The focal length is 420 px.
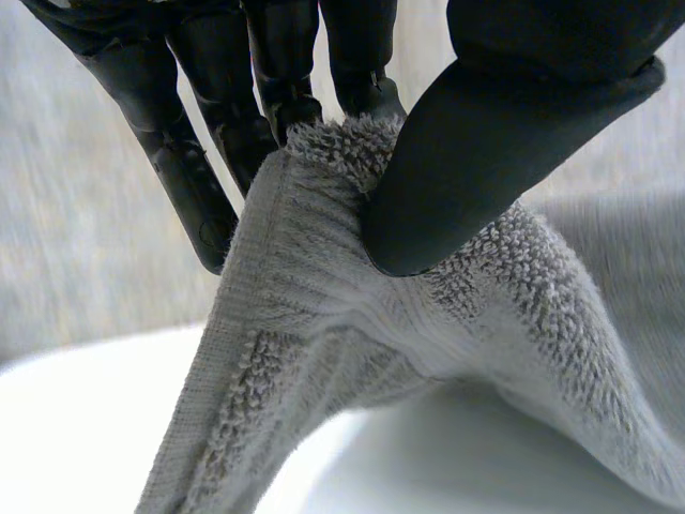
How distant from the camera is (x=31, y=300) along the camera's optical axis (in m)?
0.53

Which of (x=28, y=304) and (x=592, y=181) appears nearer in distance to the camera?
(x=28, y=304)

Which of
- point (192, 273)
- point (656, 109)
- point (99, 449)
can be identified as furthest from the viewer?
point (656, 109)

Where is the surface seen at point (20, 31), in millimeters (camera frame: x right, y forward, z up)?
(-354, 459, 252)

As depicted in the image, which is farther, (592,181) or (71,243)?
(592,181)

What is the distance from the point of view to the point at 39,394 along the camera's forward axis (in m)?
0.46

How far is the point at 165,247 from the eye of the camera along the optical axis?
0.56m

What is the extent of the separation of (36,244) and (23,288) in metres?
0.06

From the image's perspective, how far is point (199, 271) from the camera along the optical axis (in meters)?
0.59

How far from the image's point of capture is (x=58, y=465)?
34.5 cm

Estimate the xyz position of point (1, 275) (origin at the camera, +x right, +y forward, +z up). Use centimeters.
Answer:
(-42.3, 51.5, -1.9)

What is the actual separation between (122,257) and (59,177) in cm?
12.0

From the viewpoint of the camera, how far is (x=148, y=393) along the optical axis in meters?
0.44

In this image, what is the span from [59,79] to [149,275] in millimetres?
253

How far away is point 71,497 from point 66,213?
1.128 feet

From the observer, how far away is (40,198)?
19.88 inches

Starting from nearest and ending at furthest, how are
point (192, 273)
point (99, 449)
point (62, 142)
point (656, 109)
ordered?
point (99, 449)
point (62, 142)
point (192, 273)
point (656, 109)

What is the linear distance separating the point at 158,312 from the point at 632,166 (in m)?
0.84

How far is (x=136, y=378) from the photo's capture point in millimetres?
470

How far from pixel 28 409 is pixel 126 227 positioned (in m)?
0.23

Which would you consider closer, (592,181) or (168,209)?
(168,209)

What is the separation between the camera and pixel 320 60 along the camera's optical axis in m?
0.56

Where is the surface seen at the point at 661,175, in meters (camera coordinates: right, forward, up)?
(0.604, 0.789, 0.162)
